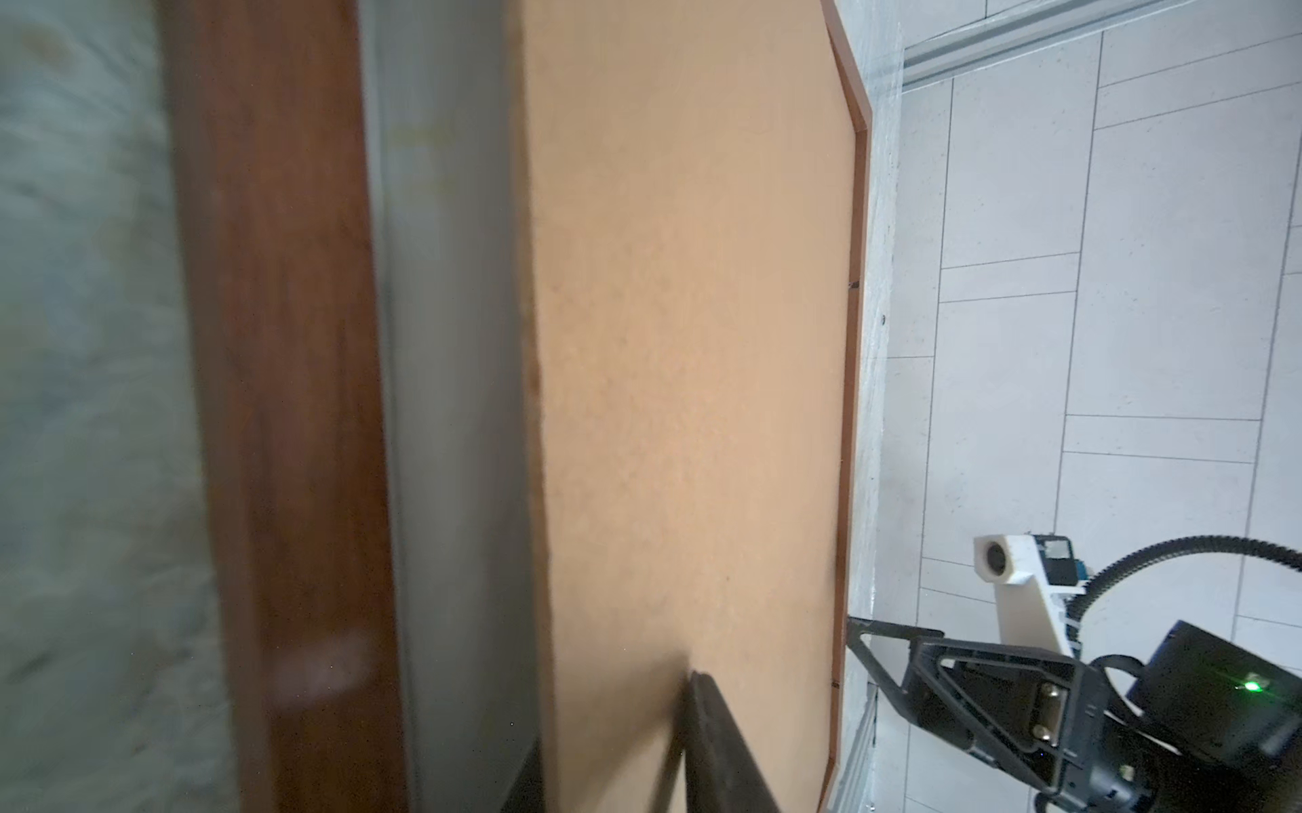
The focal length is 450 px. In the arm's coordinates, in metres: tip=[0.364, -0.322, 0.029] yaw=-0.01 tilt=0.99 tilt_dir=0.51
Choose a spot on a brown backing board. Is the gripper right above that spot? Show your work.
Brown backing board: at (264, 82)
Going straight down, the gripper lands at: (626, 689)
Error right in the image ≈ -0.054 m
Error up in the image ≈ 0.093 m
Image right, in the arm's axes = (cos(yaw), sin(yaw)) = (cos(-0.01), sin(-0.01)) = (1.000, -0.010)
Image up, in the arm's axes = (-sin(yaw), cos(yaw)) = (0.010, 1.000)
Move = error right × image right + error up × image up = -0.054 × (1.000, -0.010) + 0.093 × (0.010, 1.000) = (-0.053, 0.094) m
Goal = tip + move = (0.364, -0.322) + (-0.053, 0.094) = (0.311, -0.228) m
Distance to move = √((-0.053)² + 0.094²) = 0.108 m
Lined up (within 0.02 m)? 0.108 ≥ 0.02, so no
